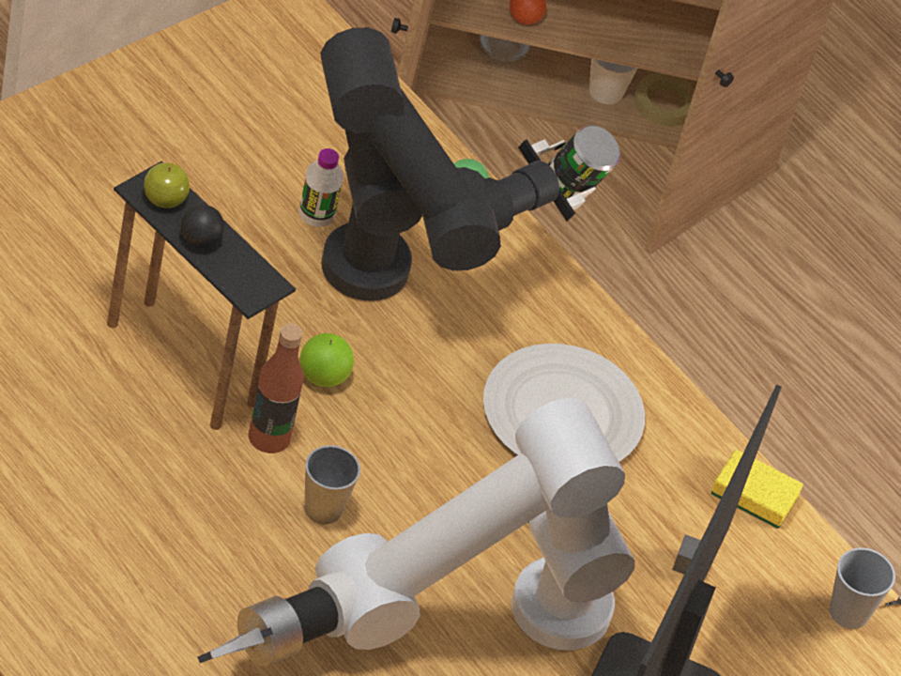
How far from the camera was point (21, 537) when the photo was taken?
16.724 ft

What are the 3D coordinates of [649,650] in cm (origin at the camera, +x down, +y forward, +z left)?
(38.2, 460.5, -24.3)

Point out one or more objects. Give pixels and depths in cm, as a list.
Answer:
- plate [558,379]: 543.0 cm
- sponge [761,491]: 532.3 cm

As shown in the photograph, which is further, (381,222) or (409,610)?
(381,222)

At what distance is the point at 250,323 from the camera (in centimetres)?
540.6

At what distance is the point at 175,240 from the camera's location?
5118 mm

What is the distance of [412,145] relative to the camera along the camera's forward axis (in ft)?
17.039

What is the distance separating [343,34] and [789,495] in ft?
2.980

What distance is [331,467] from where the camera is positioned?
17.030 feet

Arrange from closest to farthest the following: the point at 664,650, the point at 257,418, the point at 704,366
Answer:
the point at 664,650, the point at 257,418, the point at 704,366

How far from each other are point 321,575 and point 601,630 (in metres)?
0.397

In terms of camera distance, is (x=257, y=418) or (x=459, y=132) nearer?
(x=257, y=418)

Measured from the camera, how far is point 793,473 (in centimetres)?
642.4

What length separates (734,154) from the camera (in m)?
6.667

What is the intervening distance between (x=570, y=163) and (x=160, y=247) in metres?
0.597

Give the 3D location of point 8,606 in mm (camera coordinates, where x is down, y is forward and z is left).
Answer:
(358, 5022, 589)

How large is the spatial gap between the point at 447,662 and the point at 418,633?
0.059 metres

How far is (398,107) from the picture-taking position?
5.164m
